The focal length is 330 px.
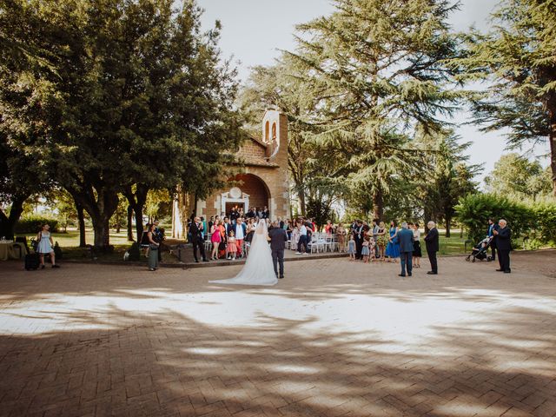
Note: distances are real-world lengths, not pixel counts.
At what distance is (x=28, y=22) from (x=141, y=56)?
13.4 feet

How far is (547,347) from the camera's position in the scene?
451 centimetres

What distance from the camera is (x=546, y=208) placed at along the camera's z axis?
61.4 feet

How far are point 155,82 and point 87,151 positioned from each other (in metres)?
4.30

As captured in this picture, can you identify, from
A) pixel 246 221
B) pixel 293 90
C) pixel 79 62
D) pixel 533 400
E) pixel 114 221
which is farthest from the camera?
pixel 114 221

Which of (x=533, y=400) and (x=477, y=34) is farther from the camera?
(x=477, y=34)

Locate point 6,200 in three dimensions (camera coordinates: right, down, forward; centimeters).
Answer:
(-1656, -50, 2038)

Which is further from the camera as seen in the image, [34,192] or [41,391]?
[34,192]

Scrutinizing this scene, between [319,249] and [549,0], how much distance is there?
50.6 feet

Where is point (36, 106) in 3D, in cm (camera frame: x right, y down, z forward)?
(-925, -390, 1277)

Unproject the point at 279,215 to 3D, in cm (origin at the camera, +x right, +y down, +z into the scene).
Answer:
(9, 53, 2397)

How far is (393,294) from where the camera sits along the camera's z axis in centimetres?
780

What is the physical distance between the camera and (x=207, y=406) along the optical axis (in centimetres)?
314

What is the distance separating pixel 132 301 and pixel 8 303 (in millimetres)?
2569

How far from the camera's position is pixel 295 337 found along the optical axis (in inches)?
195

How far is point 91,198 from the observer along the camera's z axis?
16906 mm

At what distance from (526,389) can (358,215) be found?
29.8 metres

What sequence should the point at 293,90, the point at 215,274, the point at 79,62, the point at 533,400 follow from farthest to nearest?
the point at 293,90 → the point at 79,62 → the point at 215,274 → the point at 533,400

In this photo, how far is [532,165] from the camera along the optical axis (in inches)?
2405

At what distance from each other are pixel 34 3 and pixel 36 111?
414cm

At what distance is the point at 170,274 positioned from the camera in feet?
36.3

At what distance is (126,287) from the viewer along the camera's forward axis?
8.80 metres
